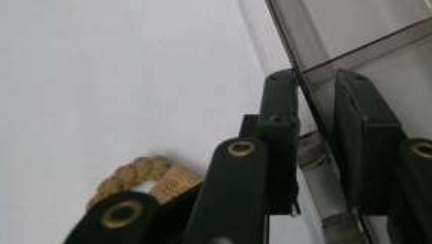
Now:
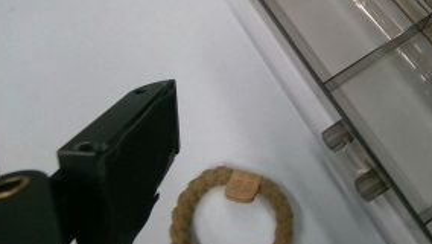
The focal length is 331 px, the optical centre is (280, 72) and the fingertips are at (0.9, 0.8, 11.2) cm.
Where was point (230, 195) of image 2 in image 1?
[156, 197]
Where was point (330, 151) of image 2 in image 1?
[299, 169]
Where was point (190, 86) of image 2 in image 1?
[150, 45]
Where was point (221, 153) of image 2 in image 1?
[168, 138]
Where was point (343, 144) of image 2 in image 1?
[316, 163]
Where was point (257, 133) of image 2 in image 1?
[217, 121]
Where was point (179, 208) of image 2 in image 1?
[96, 199]
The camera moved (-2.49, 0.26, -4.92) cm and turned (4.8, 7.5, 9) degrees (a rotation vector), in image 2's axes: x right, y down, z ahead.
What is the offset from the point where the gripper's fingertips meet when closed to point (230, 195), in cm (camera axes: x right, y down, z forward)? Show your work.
In image 1: (156, 197)
Lens distortion: small
With the camera's turn undone = (156, 197) rotated by (-4.8, -7.5, -9) degrees = (124, 262)
Disparity in x = 124 - 230 = -106 px
Pixels from centre = 124 - 280 = -156 px
Depth = (focal length * move right - pixels from centre * move ahead) / disparity = (331 * (-2.49) - (-156) * (-4.92)) / (-106) = (-824.19 - 767.52) / (-106) = -1591.71 / (-106) = 15.0 cm
Right of the camera = (x - centre x) * depth / focal length = (230 - 280) * 15.0 / 331 = -2.3 cm
Down from the camera = (y - centre y) * depth / focal length = (195 - 72) * 15.0 / 331 = 5.6 cm
From the fingertips = (right, down, depth) - fingertips = (-2.3, 5.6, 15.0) - (0.9, 0.8, 11.2) = (-3.2, 4.8, 3.8) cm
If I closed now, would that point be between the fingertips? no
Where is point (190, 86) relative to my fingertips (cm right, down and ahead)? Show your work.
In image 1: (150, 45)
Lens distortion: small
With the camera's turn undone = (150, 45) rotated by (-4.8, -7.5, -9) degrees = (97, 97)
Disparity in x = 97 - 190 = -93 px
Pixels from centre = 97 - 280 = -183 px
Depth = (focal length * move right - pixels from centre * move ahead) / disparity = (331 * (-2.49) - (-183) * (-4.92)) / (-93) = (-824.19 - 900.36) / (-93) = -1724.55 / (-93) = 18.5 cm
Right of the camera = (x - centre x) * depth / focal length = (190 - 280) * 18.5 / 331 = -5.0 cm
Down from the camera = (y - centre y) * depth / focal length = (86 - 72) * 18.5 / 331 = 0.8 cm
From the fingertips = (right, down, depth) - fingertips = (-5.0, 0.8, 18.5) - (0.9, 0.8, 11.2) = (-5.9, 0.0, 7.3) cm
If I closed now, would that point be between the fingertips? no
